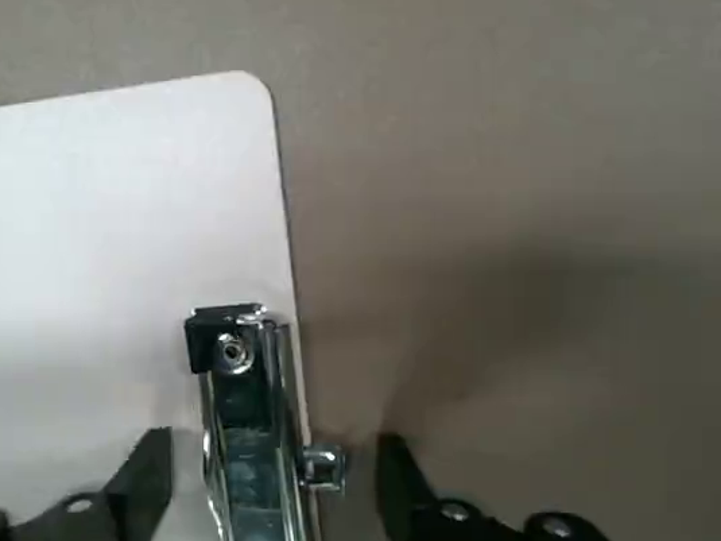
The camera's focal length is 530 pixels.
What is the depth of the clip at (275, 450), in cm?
14.7
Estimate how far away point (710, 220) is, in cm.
13.1
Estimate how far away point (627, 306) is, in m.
0.136
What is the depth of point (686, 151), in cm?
12.9
